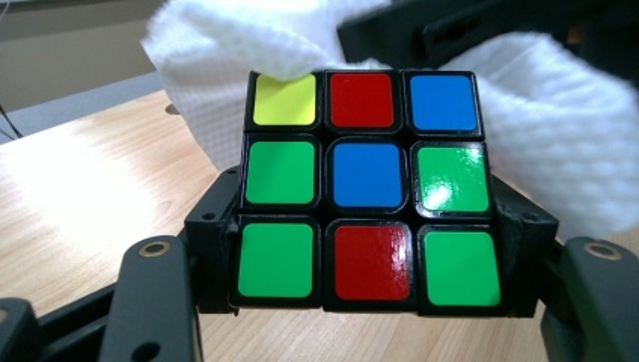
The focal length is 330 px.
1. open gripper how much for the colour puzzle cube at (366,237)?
6.1 cm
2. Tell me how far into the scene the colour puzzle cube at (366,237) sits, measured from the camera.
7.6 cm
